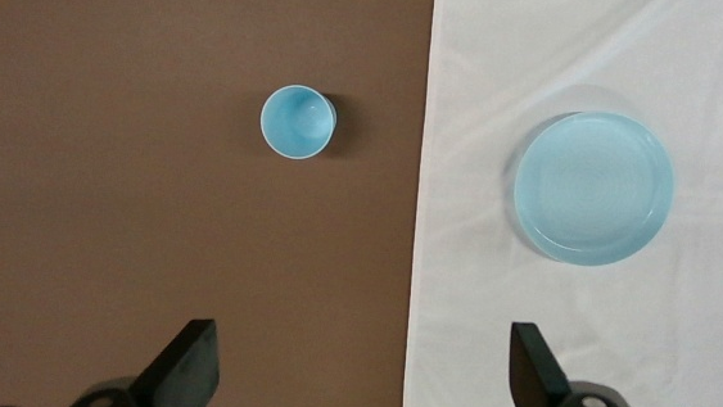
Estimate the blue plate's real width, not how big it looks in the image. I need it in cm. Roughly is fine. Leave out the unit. 19
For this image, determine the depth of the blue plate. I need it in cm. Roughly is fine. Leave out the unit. 59
